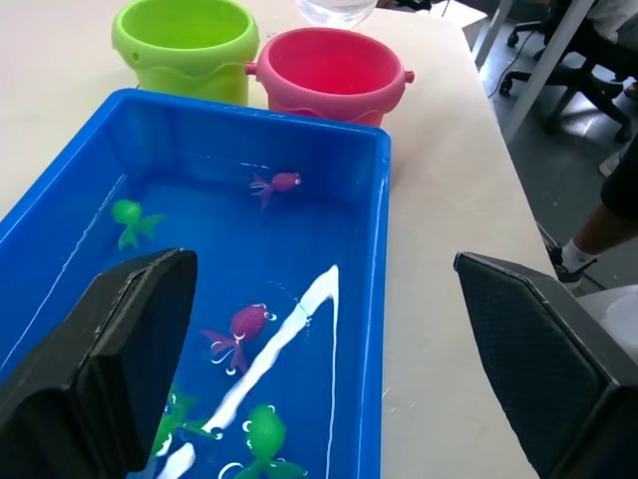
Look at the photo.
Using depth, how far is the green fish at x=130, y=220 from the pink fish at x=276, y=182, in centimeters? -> 10.7
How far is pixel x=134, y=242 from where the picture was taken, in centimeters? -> 26.8
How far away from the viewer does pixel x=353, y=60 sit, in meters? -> 0.363
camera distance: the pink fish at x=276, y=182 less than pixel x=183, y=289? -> nope
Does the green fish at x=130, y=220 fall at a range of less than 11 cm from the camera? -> nope
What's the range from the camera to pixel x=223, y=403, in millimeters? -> 207
